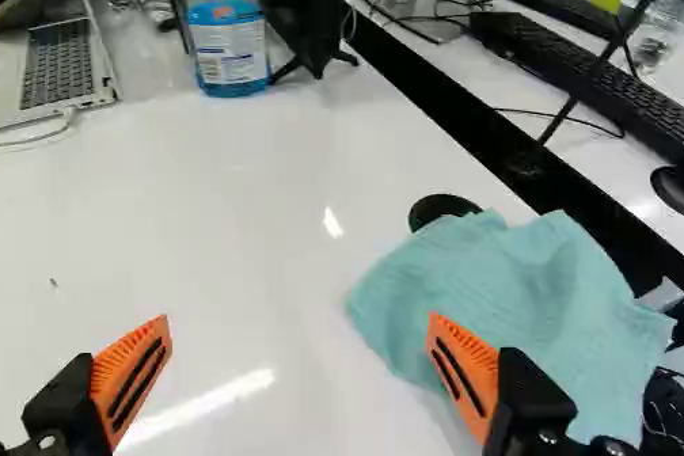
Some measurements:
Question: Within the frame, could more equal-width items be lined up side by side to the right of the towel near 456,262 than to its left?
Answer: no

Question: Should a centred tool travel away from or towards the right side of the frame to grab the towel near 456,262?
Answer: towards

